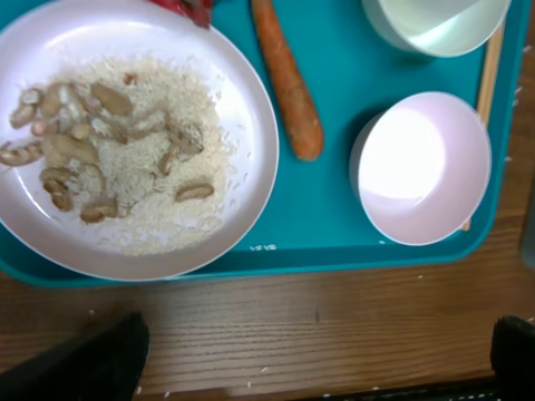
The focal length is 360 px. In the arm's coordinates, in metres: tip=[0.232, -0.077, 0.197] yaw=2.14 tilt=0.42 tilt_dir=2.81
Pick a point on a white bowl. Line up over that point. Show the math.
White bowl: at (420, 157)
Going straight down, the gripper lands at: (234, 194)
Offset right in the picture ~ 0.164 m
Offset up in the picture ~ 0.027 m
Picture right, in the arm's axes = (cos(yaw), sin(yaw)) = (cos(2.14), sin(2.14)) = (-0.539, 0.842)
Picture up, in the arm's axes = (-sin(yaw), cos(yaw)) = (-0.842, -0.539)
Move = offset right * picture right + offset up * picture up = 0.164 * (-0.539, 0.842) + 0.027 * (-0.842, -0.539) = (-0.111, 0.124) m
Goal = tip + move = (0.232, -0.077) + (-0.111, 0.124) = (0.121, 0.047) m
Distance to move = sqrt((-0.111)**2 + 0.124**2) = 0.166 m
Lined up before the move (within 0.02 m)? 0.166 >= 0.02, so no
